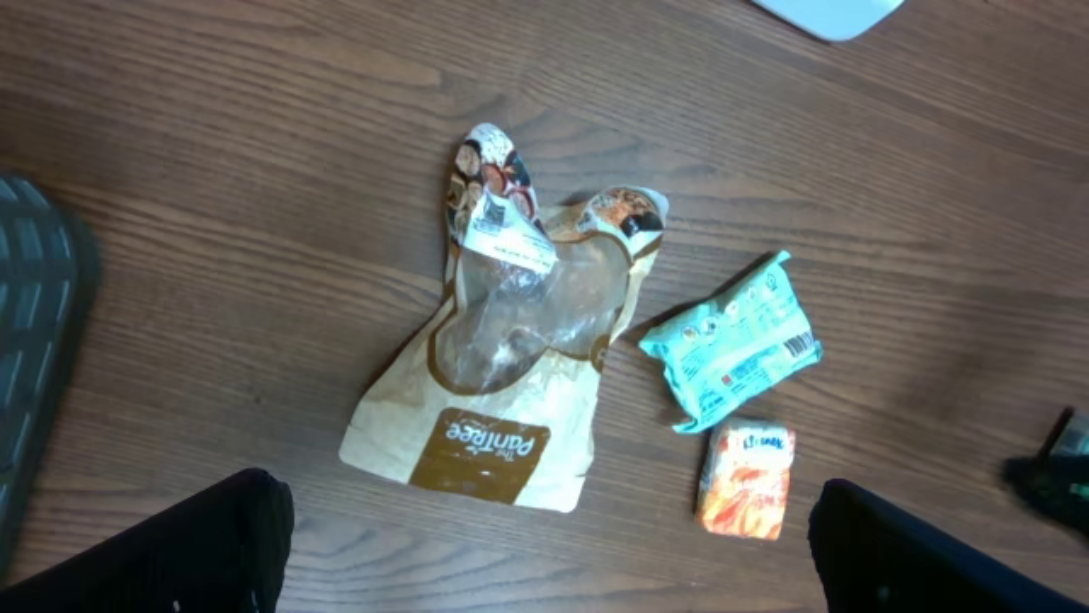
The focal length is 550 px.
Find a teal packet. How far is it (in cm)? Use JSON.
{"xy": [735, 343], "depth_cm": 35.1}
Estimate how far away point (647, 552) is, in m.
0.380
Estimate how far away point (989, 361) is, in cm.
41.7
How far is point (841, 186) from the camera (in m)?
0.385
